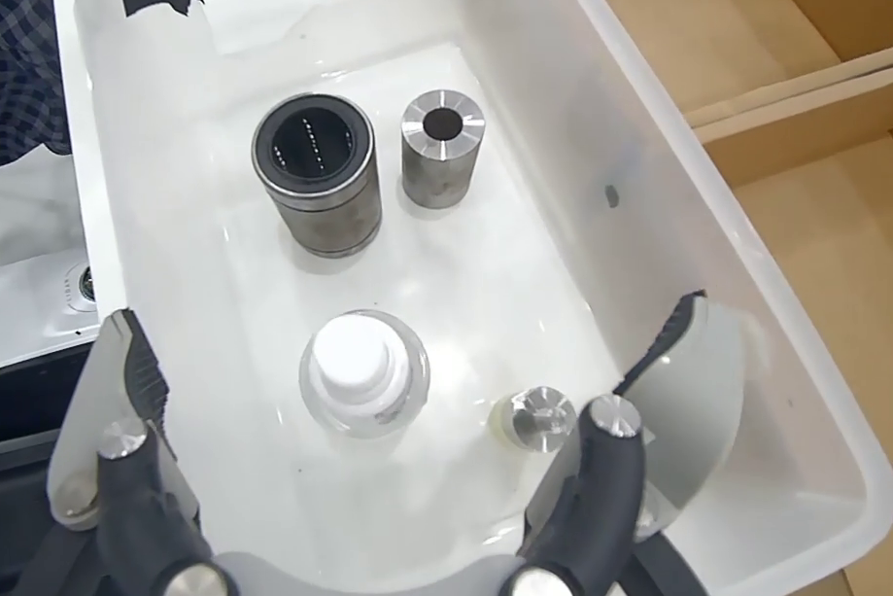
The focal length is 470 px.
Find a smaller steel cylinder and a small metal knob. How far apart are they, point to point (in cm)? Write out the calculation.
Smaller steel cylinder: at (443, 148), depth ≈ 20.8 cm
Small metal knob: at (541, 415), depth ≈ 17.4 cm
Offset across the image ≈ 11.6 cm
Depth offset = 20.8 - 17.4 = 3.4 cm
Total distance = √(offset across the image² + depth offset²) = √(11.6² + 3.4²) = 12.1 cm
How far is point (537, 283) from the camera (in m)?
0.240
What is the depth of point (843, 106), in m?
0.195
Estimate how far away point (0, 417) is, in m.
0.537
